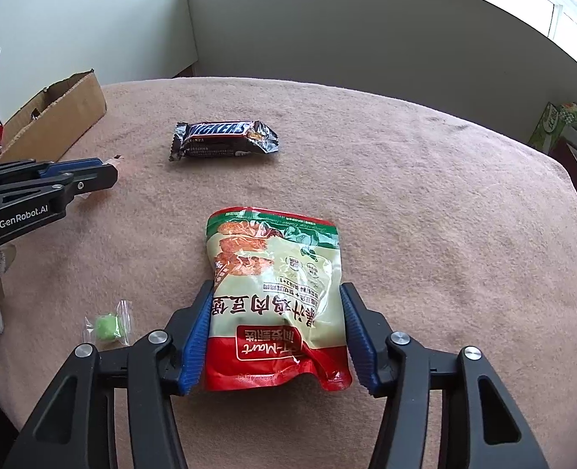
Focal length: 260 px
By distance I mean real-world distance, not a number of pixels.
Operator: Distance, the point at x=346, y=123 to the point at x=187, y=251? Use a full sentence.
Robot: The direct distance between the point at x=346, y=123 and the point at x=187, y=251 works out to 17.1 cm.
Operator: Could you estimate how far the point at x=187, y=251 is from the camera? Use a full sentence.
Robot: In this image, the depth of the point at x=187, y=251 is roughly 14.4 cm.
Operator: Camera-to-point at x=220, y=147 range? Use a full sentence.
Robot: From the lens, the point at x=220, y=147 is about 18.3 cm away.
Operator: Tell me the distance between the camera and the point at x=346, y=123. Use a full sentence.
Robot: The camera's distance to the point at x=346, y=123 comes out to 21.4 cm.
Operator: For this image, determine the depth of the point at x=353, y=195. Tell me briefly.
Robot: The point at x=353, y=195 sits 16.8 cm from the camera.
